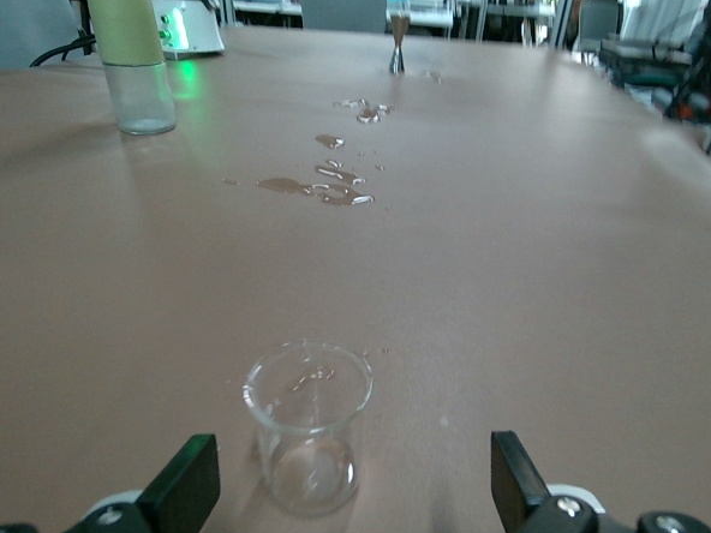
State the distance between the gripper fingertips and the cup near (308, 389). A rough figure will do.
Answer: 10 cm
